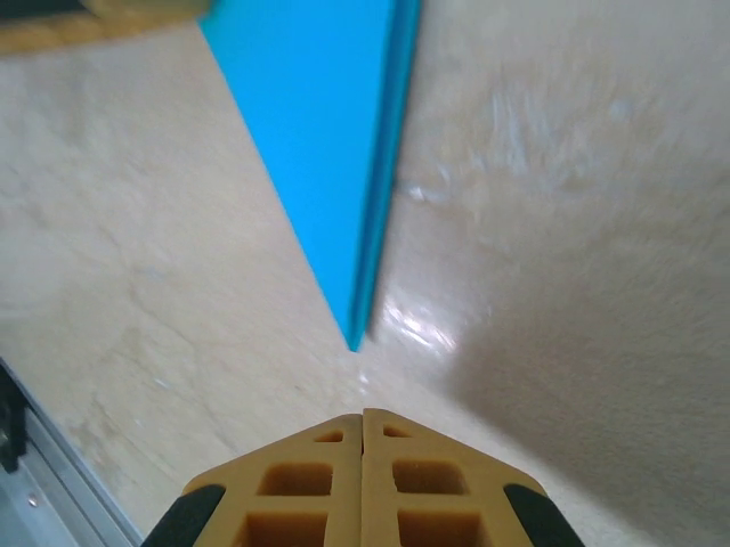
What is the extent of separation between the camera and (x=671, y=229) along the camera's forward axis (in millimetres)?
76

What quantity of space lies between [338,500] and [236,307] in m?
0.098

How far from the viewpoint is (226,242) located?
0.481 feet

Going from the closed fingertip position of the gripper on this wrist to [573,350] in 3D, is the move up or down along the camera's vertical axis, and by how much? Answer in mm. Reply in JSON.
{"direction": "up", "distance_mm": 18}

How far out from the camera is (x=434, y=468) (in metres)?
0.072

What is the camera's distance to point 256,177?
133 millimetres

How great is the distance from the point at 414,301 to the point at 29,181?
236 mm

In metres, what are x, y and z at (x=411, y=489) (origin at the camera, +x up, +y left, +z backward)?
(-0.036, -0.008, -0.074)

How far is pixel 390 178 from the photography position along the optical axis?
105 millimetres

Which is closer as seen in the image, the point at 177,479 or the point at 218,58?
the point at 218,58

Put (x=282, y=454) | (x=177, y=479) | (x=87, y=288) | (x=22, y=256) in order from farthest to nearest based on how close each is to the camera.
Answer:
(x=22, y=256)
(x=87, y=288)
(x=177, y=479)
(x=282, y=454)

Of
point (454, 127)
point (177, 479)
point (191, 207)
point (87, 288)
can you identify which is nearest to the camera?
point (454, 127)

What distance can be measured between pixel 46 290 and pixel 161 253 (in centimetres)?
12.7

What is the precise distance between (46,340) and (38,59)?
0.153 meters

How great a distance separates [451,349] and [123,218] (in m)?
0.148

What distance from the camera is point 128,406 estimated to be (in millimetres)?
211

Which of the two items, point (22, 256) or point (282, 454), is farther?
point (22, 256)

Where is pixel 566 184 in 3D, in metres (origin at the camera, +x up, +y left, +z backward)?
(0.016, -0.038, -0.084)

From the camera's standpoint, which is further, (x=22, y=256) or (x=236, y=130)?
(x=22, y=256)

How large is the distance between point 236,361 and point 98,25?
0.343 ft

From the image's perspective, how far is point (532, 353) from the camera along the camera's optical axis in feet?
0.307

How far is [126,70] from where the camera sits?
6.49 inches

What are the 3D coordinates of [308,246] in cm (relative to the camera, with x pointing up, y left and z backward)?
(0.6, 1.4, -12.1)

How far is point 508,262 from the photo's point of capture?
9.3 cm

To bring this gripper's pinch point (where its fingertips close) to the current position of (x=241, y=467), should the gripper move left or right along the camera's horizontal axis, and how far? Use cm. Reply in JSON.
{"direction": "left", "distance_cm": 1.9}

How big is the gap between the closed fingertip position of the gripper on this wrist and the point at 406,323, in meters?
0.029

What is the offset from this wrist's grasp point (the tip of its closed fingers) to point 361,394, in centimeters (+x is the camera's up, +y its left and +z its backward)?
(0.0, 0.1, -2.9)
